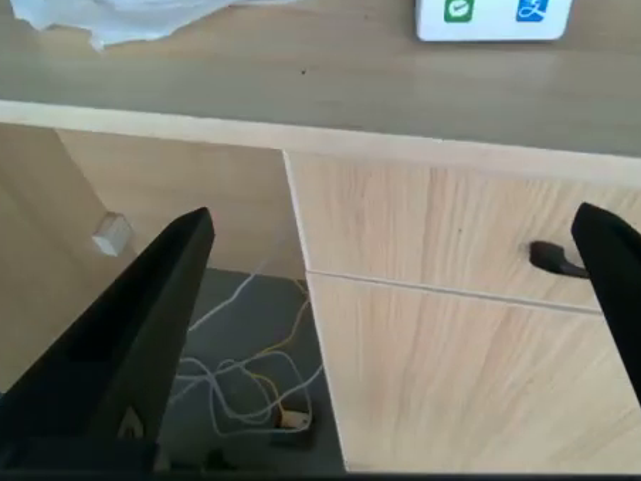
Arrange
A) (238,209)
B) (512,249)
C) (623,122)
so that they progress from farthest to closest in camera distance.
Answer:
(238,209)
(512,249)
(623,122)

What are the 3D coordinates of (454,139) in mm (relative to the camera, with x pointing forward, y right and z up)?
(257, 75, 57)

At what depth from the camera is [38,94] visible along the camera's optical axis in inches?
12.15

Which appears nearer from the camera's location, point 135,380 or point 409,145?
point 135,380

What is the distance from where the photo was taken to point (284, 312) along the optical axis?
1242 millimetres

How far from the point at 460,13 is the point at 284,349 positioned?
1015mm

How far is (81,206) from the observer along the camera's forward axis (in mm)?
1207

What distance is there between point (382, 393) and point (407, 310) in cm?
25.5

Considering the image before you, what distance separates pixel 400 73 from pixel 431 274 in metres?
0.151

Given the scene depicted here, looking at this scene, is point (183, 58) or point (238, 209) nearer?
point (183, 58)

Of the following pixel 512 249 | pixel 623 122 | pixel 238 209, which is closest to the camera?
pixel 623 122

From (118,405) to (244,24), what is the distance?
32.6 centimetres

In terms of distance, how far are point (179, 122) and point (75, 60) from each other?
106mm

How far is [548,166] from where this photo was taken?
0.812 feet

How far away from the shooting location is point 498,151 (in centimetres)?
25.2

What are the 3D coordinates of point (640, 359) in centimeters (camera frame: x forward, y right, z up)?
(8.6, 6.3, -2.4)

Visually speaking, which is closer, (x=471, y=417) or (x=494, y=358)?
(x=494, y=358)

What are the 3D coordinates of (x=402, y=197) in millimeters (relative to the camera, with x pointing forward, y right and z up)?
(290, 51, 27)

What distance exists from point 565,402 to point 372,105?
17.93 inches

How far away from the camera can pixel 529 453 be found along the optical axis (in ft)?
2.412

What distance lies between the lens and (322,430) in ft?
3.637

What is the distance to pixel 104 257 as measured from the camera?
1309 millimetres

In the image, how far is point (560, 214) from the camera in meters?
0.275
